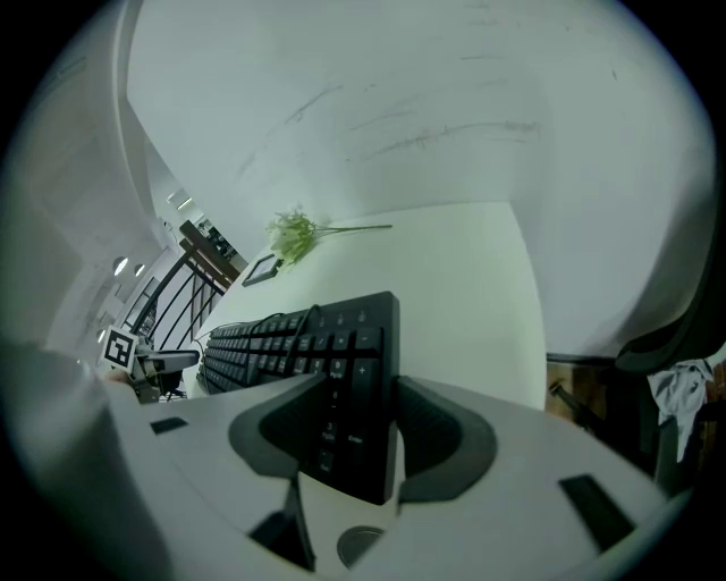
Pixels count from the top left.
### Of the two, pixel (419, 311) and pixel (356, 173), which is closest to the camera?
Going with pixel (419, 311).

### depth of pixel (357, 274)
0.287 metres from the camera.

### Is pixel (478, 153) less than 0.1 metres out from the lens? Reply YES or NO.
NO

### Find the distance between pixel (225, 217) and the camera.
About 0.705 metres.

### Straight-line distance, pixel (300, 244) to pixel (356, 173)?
It's about 0.211 metres.

